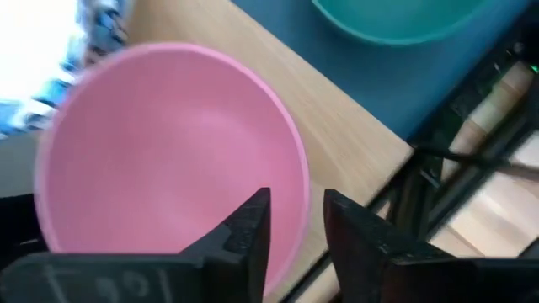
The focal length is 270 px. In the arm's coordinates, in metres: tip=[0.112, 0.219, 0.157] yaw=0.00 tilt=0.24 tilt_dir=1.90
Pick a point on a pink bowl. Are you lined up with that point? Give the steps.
Pink bowl: pixel (173, 137)
Where the gripper would land: (296, 150)
Gap right in the image ≈ -0.079 m
Gap up in the image ≈ 0.020 m
Image right, in the arm's axes = (cos(yaw), sin(yaw)) = (cos(0.00), sin(0.00)) = (1.000, 0.000)
Image up, in the arm's axes = (-sin(yaw), cos(yaw)) = (0.000, 1.000)
Move = gap right × image right + gap up × image up = -0.079 × (1.000, 0.000) + 0.020 × (0.000, 1.000) = (-0.079, 0.020) m
Goal = tip + move = (0.112, 0.219) + (-0.079, 0.020) = (0.033, 0.239) m
Distance to move = √((-0.079)² + 0.020²) = 0.081 m
Lined up (within 0.02 m)? 0.081 ≥ 0.02, so no
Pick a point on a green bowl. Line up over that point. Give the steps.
Green bowl: pixel (390, 22)
Where the gripper would land: (296, 150)
Gap right in the image ≈ 0.082 m
Gap up in the image ≈ 0.118 m
Image right, in the arm's axes = (cos(yaw), sin(yaw)) = (cos(0.00), sin(0.00)) = (1.000, 0.000)
Image up, in the arm's axes = (-sin(yaw), cos(yaw)) = (0.000, 1.000)
Move = gap right × image right + gap up × image up = 0.082 × (1.000, 0.000) + 0.118 × (0.000, 1.000) = (0.082, 0.118) m
Goal = tip + move = (0.112, 0.219) + (0.082, 0.118) = (0.194, 0.337) m
Distance to move = √(0.082² + 0.118²) = 0.144 m
Lined up to begin with (within 0.02 m)? 0.144 ≥ 0.02, so no
